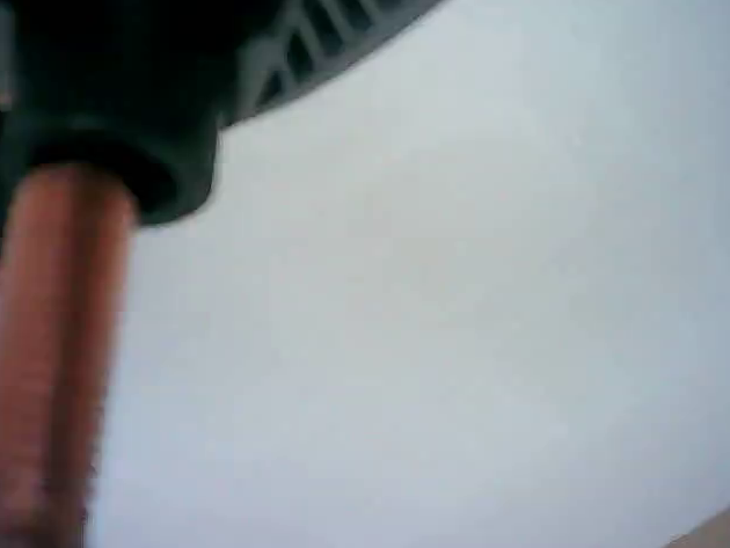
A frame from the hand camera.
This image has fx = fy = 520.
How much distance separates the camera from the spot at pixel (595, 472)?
19.5 centimeters.

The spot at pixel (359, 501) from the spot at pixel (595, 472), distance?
8.6 centimeters.

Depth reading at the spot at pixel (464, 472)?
19.7 centimeters.

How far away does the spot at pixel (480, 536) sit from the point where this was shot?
18.7 centimeters.

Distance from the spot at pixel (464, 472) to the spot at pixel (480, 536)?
2.2 centimeters.

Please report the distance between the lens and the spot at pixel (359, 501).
19.6 centimeters.

